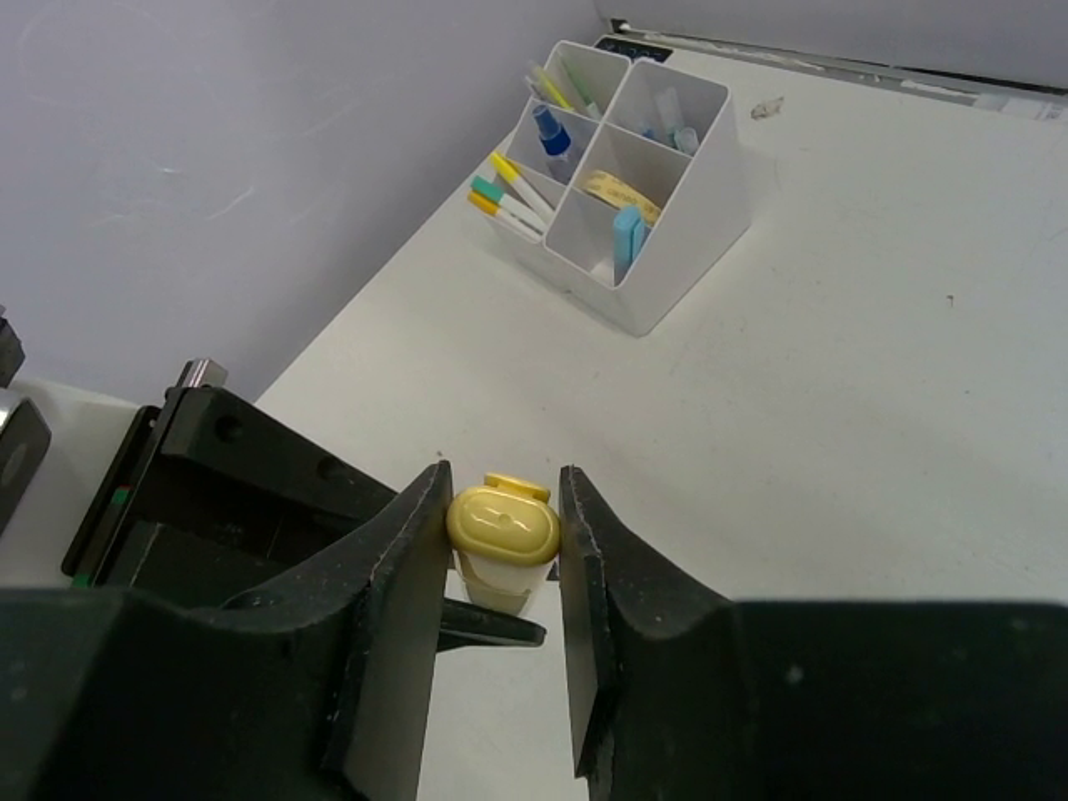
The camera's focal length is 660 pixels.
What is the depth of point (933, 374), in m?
0.431
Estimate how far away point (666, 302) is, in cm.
53.2
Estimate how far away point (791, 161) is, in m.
0.565
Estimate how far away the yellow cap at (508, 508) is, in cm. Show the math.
Actual span ≈ 1.7 cm
Endpoints: (496, 558), (516, 479)
Span in pixels = sqrt((516 - 496)^2 + (558 - 479)^2) = 81 px
Depth = focal length * actual span / span in pixels = 660 * 1.7 / 81 = 13.9 cm
